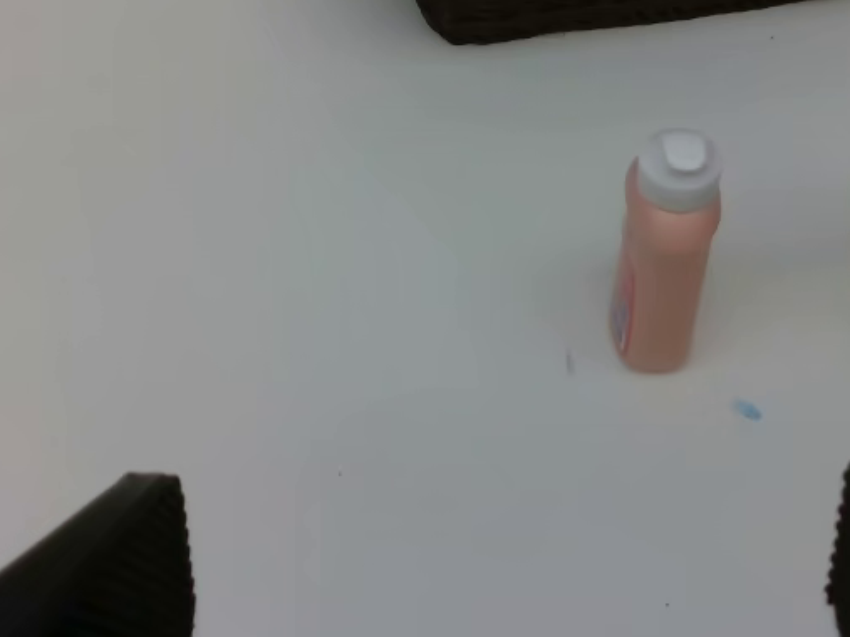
<question>Give the depth of the pink bottle relative to the camera.</question>
<answer>34.2 cm</answer>
<question>Quick check: the pink bottle wider than 1 cm?</question>
<answer>Yes</answer>
